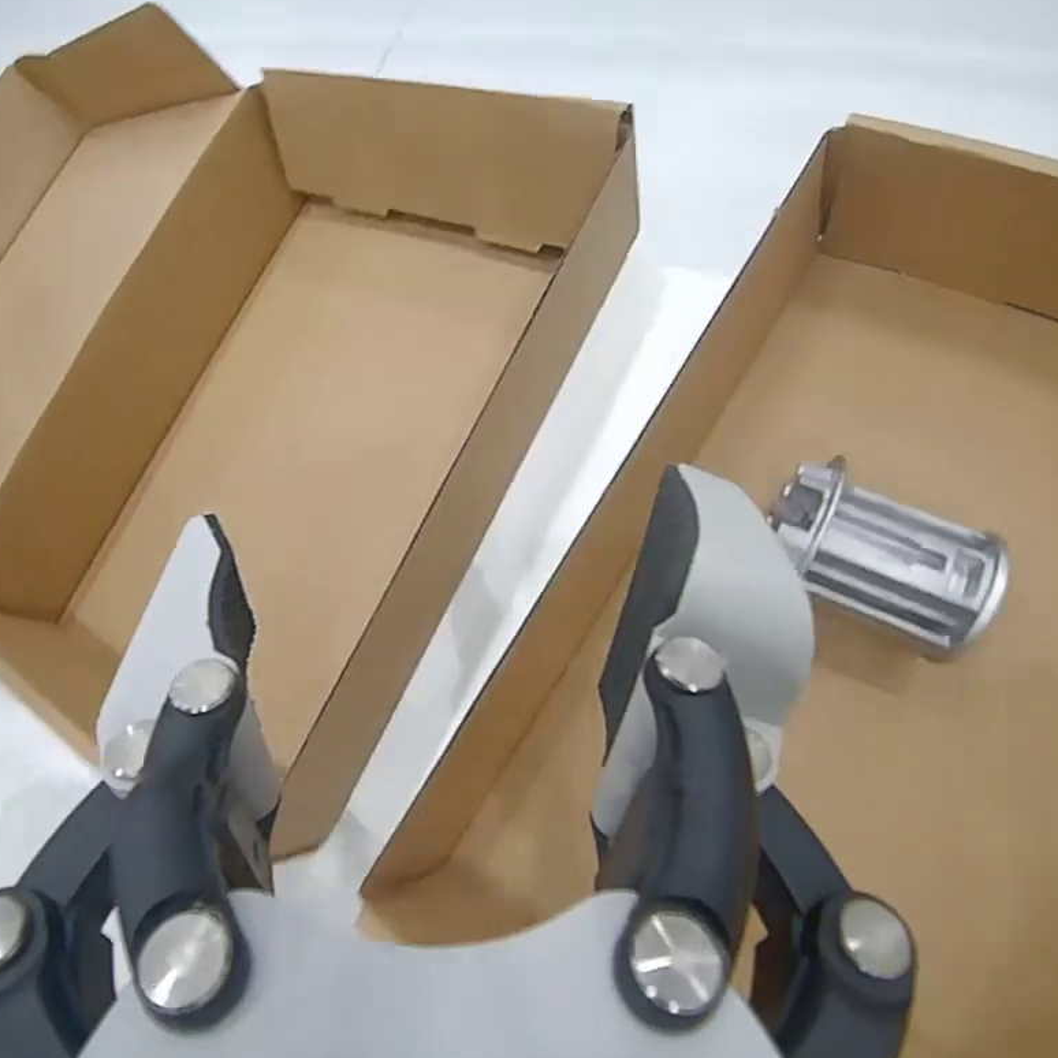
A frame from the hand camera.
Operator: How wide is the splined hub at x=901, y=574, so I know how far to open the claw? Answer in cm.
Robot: I'd estimate 3.9 cm.
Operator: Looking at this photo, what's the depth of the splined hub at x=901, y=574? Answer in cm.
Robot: Close to 20.6 cm.
